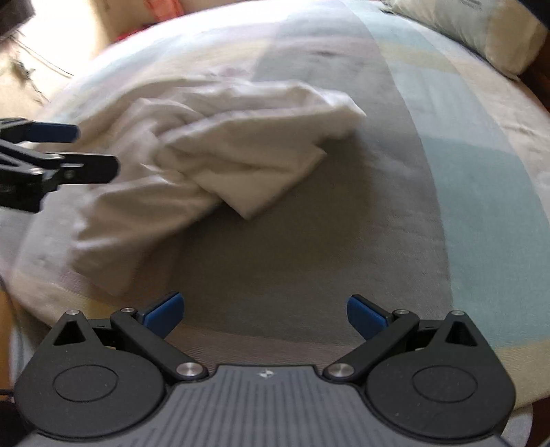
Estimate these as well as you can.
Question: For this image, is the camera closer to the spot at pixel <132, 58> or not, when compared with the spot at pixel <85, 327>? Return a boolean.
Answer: False

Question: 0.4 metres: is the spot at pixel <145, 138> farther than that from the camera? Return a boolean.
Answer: False

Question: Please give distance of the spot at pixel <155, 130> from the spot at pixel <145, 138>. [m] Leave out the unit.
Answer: 0.016

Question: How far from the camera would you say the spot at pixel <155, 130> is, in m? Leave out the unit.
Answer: 0.198

